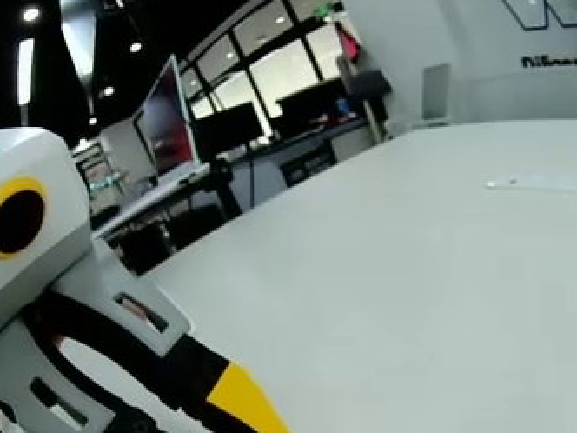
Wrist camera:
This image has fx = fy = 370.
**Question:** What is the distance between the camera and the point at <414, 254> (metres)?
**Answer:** 0.310 meters.

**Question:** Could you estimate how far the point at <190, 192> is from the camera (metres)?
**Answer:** 0.730 meters.

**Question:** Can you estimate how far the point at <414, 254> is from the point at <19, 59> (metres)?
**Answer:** 3.066 meters.

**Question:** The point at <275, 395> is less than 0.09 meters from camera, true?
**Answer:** Nope.

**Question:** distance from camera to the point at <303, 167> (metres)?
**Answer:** 2.103 meters.

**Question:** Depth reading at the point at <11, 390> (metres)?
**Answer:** 0.092 meters.

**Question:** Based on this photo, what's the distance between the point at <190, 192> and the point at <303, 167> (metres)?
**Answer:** 1.420 meters.

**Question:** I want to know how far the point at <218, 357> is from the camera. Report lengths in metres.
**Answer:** 0.134 meters.

